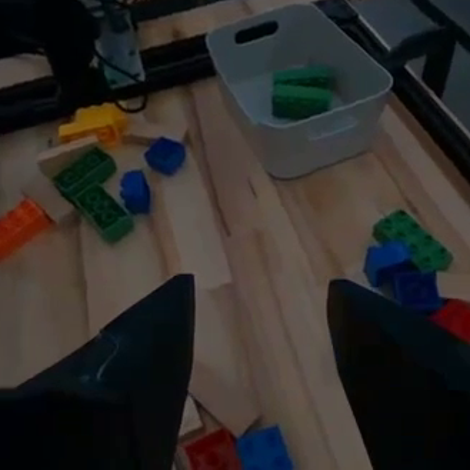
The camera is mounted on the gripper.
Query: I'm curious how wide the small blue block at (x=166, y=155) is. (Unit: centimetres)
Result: roughly 4.0 cm
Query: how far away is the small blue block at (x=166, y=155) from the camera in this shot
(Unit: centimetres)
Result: About 50.6 cm.
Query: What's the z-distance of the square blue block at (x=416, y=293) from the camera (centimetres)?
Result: Approximately 37.0 cm.
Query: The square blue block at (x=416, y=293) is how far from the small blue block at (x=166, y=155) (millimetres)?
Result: Straight line: 285 mm.
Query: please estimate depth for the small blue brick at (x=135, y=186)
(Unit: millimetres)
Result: It's 470 mm away.
